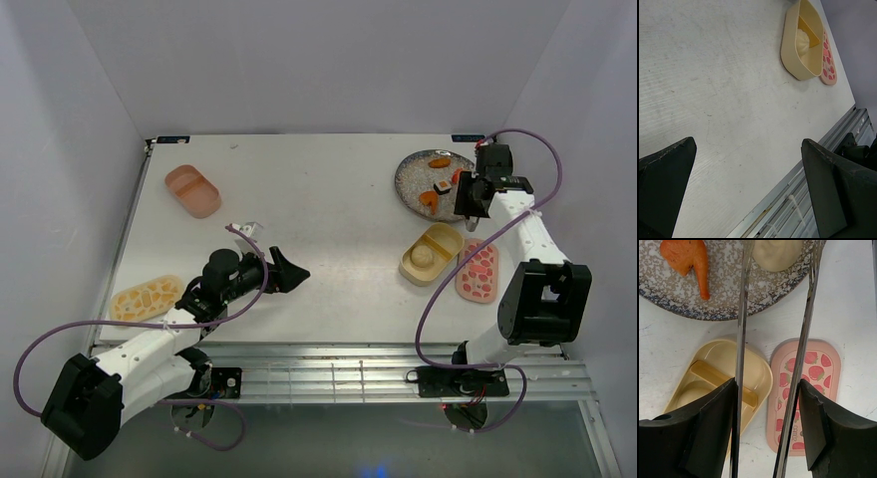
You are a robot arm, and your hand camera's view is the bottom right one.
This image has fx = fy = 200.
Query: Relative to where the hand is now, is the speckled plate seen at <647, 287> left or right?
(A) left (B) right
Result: A
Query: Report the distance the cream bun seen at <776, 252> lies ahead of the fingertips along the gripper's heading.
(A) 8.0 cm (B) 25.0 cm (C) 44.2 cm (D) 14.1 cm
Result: D
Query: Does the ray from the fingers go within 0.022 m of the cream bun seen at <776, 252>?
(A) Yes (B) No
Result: B
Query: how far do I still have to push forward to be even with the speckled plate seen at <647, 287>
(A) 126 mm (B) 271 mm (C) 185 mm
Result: A
